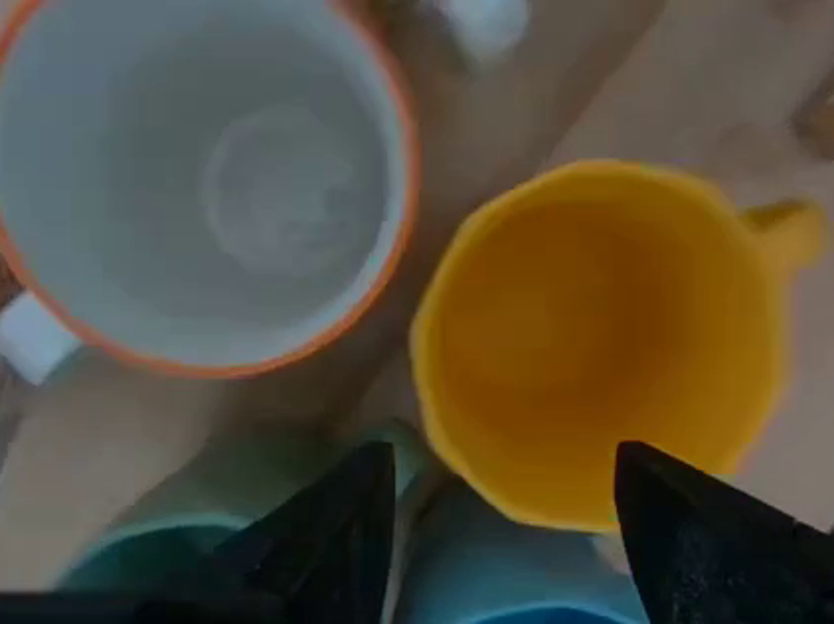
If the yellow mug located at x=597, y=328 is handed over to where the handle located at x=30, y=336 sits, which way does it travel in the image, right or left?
Left.
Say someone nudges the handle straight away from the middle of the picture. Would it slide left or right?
Left.
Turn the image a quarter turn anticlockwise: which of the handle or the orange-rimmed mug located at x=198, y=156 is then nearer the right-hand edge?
The handle.
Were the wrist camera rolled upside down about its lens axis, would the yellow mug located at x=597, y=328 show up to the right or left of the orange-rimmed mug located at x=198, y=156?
Left.
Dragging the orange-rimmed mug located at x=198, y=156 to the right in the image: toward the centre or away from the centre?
Toward the centre.
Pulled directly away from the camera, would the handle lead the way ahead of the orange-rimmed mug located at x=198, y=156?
No.
